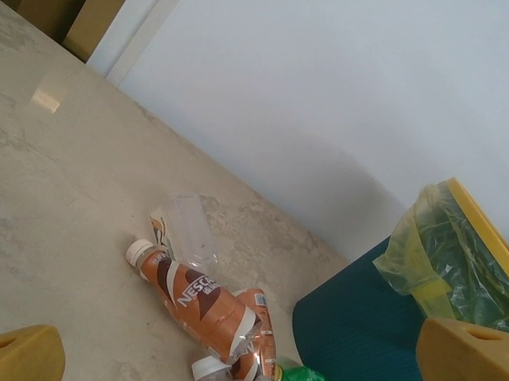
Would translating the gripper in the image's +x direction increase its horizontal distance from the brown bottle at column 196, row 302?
yes

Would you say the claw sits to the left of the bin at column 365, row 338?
yes

